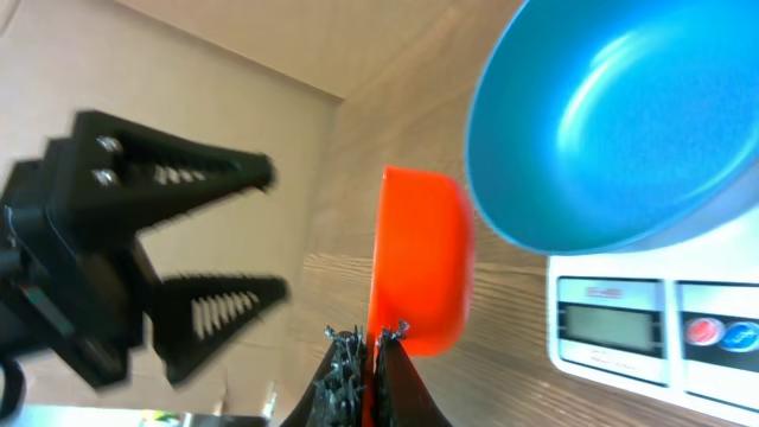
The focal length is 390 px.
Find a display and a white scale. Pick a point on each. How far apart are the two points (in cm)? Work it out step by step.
Display: at (610, 326), depth ≈ 22.7 cm
White scale: at (655, 308), depth ≈ 20.7 cm
Difference in the image plane ≈ 2.0 cm
Depth difference = 22.7 − 20.7 = 2.0 cm
Straight-line distance = √(difference in the image plane² + depth difference²) = √(2.0² + 2.0²) = 2.8 cm
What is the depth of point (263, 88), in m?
0.844
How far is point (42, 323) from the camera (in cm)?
14.2
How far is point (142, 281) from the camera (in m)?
0.202
